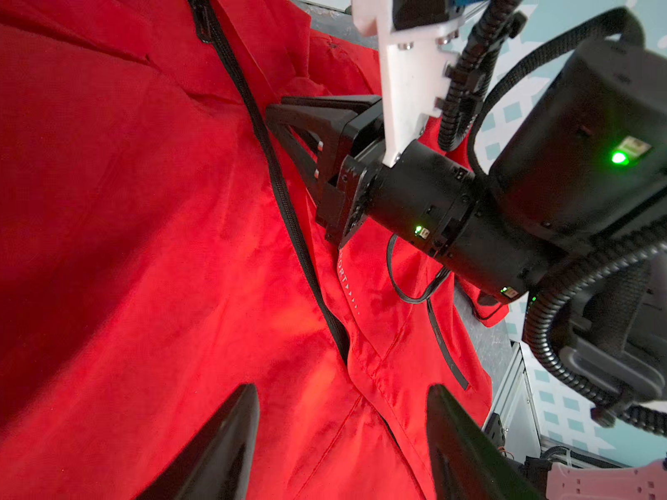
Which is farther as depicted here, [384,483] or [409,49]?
[384,483]

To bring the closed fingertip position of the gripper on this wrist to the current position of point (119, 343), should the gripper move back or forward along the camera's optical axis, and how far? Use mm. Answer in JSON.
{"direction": "forward", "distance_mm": 39}

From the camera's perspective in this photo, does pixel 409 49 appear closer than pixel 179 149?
Yes

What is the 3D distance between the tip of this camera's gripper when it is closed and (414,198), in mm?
110

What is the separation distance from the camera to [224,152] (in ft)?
0.579

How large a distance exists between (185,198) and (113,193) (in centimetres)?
3.1

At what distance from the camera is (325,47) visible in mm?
273

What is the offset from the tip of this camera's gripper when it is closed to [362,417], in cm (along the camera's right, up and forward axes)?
(2.7, -10.7, 18.3)

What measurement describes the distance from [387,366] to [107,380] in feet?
0.830

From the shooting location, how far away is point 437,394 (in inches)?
3.45

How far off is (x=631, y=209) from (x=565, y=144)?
1.40 inches

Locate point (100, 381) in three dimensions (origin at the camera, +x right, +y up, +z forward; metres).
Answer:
(-0.106, -0.056, 0.131)

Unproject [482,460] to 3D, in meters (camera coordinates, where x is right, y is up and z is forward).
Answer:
(0.034, -0.045, 0.065)

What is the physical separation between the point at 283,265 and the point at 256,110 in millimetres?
109

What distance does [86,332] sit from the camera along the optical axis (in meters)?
0.125

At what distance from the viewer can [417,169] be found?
0.530ft

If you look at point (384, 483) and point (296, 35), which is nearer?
point (296, 35)

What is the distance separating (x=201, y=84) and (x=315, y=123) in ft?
0.238

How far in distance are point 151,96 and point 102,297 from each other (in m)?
0.097

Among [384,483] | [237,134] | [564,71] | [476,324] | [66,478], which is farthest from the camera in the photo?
[476,324]

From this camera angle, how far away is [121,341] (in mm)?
135

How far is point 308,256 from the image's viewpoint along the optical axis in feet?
0.809

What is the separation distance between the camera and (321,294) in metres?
0.257

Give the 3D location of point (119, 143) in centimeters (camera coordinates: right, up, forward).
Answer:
(-10.4, 4.9, 13.8)

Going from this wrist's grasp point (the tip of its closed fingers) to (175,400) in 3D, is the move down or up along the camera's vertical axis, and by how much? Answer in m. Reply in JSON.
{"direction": "down", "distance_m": 0.026}

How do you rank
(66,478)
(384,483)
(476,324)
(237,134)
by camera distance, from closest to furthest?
(66,478), (237,134), (384,483), (476,324)

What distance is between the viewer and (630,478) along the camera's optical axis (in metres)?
0.321
